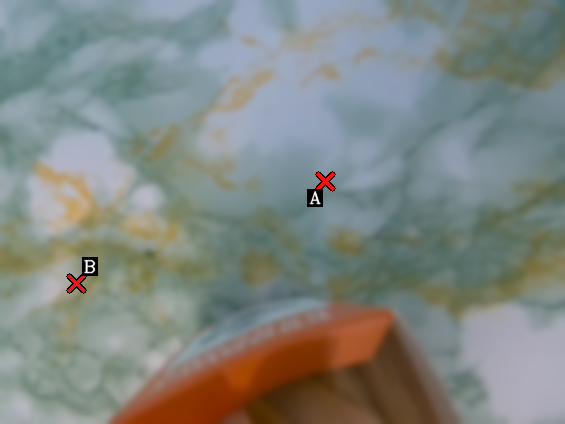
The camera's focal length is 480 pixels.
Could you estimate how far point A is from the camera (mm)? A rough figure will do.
195 mm
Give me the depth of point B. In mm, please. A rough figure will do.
197 mm
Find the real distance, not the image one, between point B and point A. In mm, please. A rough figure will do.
112 mm
